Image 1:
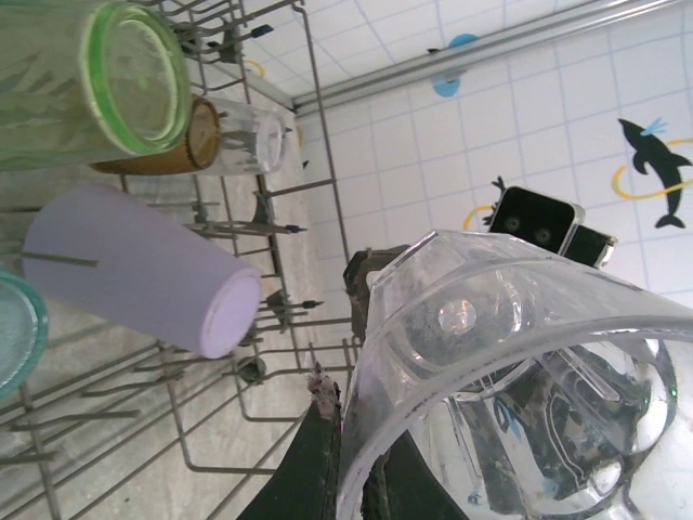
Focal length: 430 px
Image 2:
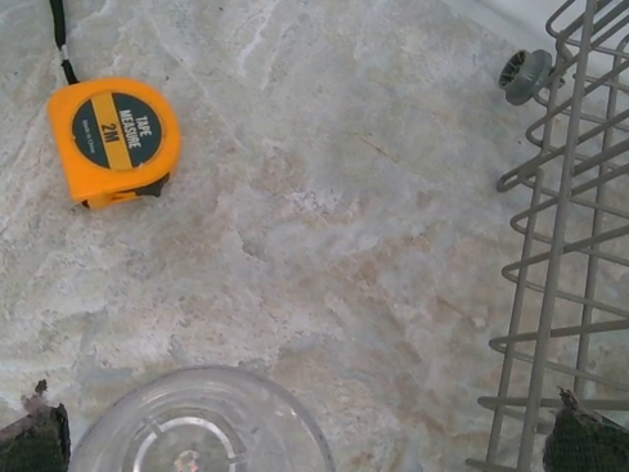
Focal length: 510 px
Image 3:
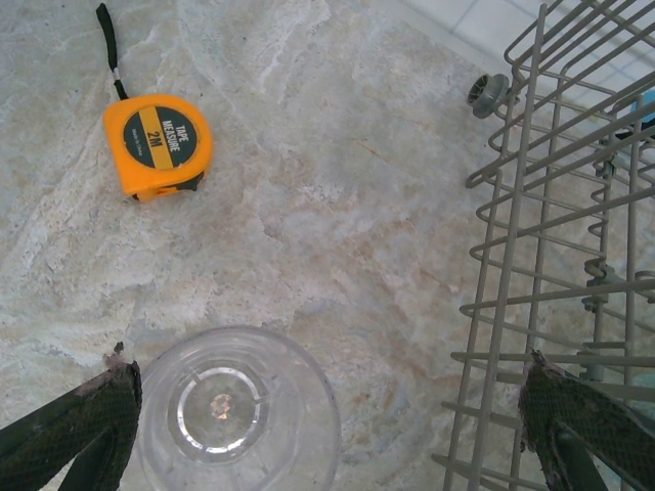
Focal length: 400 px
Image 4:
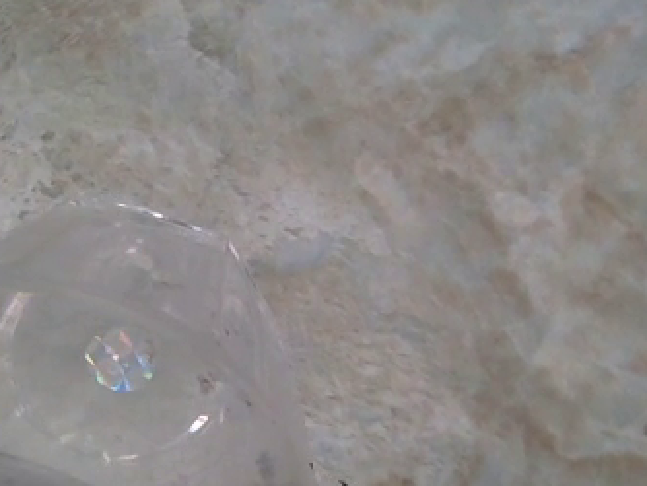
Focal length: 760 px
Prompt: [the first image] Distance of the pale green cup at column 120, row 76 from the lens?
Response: About 16.8 centimeters.

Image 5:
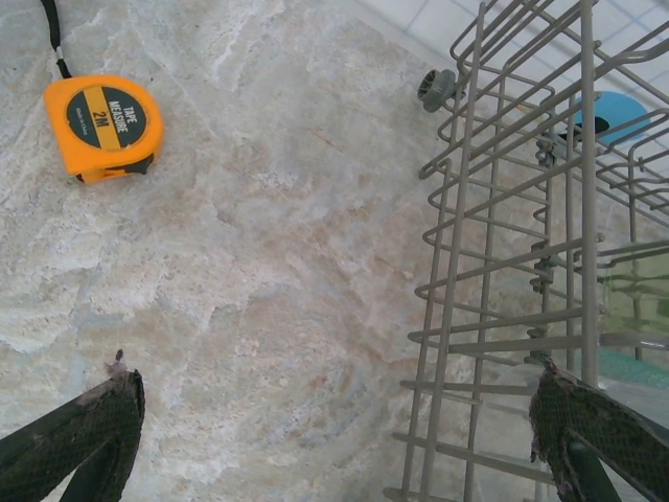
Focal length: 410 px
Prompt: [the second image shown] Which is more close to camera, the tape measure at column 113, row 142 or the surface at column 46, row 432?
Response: The surface at column 46, row 432.

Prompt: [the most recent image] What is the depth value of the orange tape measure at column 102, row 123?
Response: About 23.2 centimeters.

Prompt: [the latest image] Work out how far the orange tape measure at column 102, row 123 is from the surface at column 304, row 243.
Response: About 14.1 centimeters.

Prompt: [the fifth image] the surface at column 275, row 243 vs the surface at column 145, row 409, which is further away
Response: The surface at column 275, row 243.

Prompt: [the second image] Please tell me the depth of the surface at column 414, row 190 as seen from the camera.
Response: About 30.9 centimeters.

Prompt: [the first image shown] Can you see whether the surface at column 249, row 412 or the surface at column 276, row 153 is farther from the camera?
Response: The surface at column 249, row 412.

